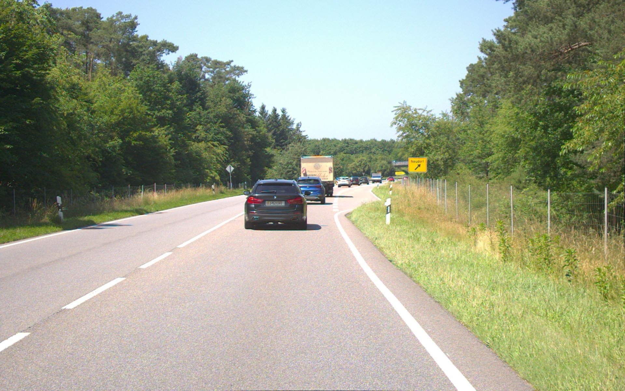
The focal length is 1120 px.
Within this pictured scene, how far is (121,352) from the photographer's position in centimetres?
972

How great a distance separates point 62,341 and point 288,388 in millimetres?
3051

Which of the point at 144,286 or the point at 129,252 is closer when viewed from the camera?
the point at 144,286

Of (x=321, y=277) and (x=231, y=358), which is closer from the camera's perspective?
(x=231, y=358)

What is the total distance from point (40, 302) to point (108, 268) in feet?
16.7

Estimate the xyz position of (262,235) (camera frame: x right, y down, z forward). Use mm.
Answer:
(-1259, 1153, 29379)

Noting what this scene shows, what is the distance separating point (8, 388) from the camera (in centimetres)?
803

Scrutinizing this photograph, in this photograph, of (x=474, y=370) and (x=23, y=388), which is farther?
(x=474, y=370)

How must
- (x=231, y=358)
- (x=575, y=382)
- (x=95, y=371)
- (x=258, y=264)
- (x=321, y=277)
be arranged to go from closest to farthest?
1. (x=575, y=382)
2. (x=95, y=371)
3. (x=231, y=358)
4. (x=321, y=277)
5. (x=258, y=264)

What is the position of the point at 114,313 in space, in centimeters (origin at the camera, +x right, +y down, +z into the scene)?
(-219, 136, 1247)

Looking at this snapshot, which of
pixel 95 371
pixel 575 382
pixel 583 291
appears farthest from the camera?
pixel 583 291

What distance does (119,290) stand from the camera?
592 inches

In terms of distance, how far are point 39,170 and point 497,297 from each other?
34.4 m

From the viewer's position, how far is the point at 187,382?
8.35 meters

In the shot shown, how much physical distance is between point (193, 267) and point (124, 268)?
1.16 metres

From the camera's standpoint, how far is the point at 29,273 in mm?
17472

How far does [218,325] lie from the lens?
11.6m

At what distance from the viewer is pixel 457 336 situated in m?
10.9

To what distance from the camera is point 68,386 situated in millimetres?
8115

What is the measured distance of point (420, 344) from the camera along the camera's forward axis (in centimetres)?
1032

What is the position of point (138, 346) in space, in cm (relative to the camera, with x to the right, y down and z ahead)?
(-155, 139, 1009)

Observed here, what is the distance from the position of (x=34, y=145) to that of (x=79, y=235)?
20272 mm

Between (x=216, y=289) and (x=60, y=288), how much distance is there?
6.97 feet
